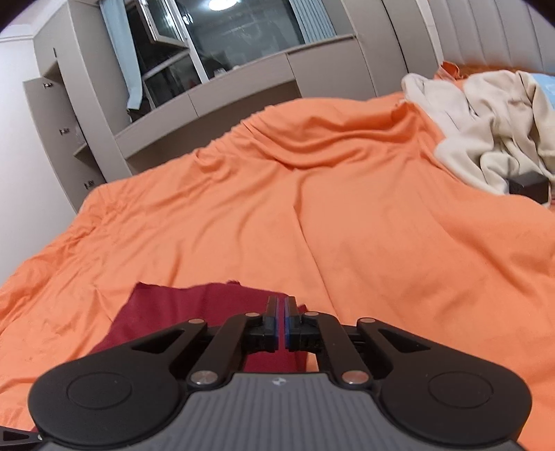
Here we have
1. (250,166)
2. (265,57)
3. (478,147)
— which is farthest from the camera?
(265,57)

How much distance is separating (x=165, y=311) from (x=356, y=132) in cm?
54.8

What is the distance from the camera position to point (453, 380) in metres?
0.045

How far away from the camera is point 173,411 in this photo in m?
0.040

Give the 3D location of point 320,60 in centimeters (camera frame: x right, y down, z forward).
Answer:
(25.0, -112.3, 130.6)

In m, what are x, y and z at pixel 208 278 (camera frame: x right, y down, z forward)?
(-0.106, 0.056, 0.370)

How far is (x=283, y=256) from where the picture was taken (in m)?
0.345

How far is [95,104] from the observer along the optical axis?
1.394 meters

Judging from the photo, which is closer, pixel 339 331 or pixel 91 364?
pixel 91 364

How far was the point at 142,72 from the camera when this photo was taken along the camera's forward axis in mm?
1778

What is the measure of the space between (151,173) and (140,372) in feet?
3.989

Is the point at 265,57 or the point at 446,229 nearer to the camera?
the point at 446,229

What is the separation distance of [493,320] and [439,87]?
70.3 cm

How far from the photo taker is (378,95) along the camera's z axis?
4.595ft

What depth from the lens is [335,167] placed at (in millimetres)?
536

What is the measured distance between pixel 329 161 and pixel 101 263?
0.697m

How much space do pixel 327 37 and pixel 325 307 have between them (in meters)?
2.113

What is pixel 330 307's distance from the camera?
239 mm

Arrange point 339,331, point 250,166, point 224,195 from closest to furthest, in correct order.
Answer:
point 339,331 → point 224,195 → point 250,166

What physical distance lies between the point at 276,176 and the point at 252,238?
0.931 feet

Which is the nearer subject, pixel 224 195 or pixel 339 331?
pixel 339 331

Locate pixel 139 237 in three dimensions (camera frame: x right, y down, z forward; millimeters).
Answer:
(-402, -10, 657)

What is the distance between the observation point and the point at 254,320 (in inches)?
4.04
